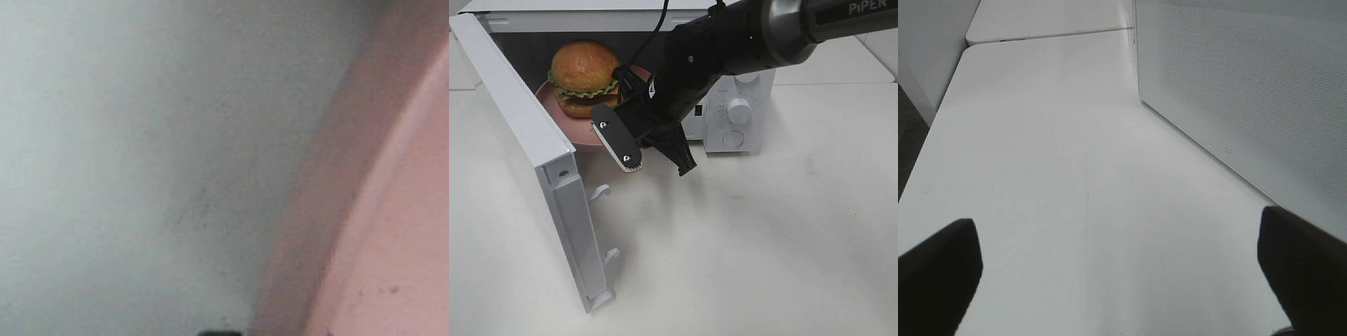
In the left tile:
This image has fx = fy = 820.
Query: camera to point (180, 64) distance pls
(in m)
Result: Looks like 0.20 meters.
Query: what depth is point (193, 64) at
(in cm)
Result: Around 20 centimeters.
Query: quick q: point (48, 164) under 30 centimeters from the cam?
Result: Yep
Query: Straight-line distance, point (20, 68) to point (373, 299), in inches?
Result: Somewhere around 4 inches.
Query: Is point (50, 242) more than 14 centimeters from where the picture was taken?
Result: Yep
